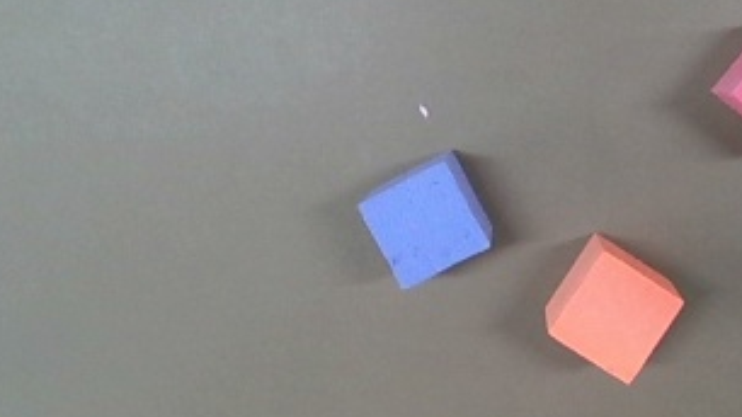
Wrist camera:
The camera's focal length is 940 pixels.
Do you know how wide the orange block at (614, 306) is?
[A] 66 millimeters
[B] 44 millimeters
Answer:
[A]
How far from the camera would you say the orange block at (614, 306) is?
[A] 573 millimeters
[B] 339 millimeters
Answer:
[A]
